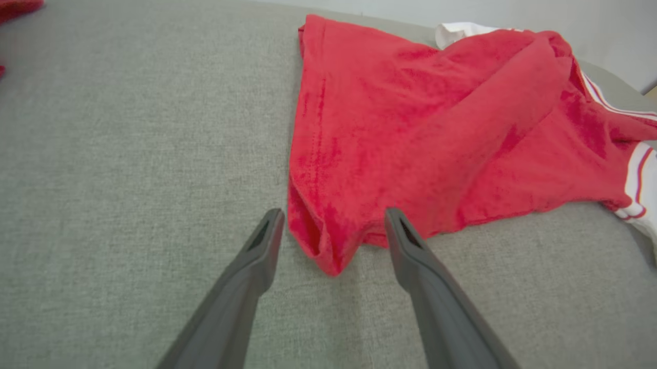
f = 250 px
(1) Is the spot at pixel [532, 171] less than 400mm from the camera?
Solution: Yes
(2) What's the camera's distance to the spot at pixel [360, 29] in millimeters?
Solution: 219
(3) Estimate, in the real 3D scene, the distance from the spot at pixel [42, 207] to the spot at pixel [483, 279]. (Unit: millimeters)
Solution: 222
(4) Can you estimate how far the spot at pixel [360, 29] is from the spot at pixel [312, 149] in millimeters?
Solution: 143
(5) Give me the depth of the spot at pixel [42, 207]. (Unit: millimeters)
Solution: 111
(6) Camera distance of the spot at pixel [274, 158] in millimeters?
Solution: 144
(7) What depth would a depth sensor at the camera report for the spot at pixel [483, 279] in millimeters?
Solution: 136
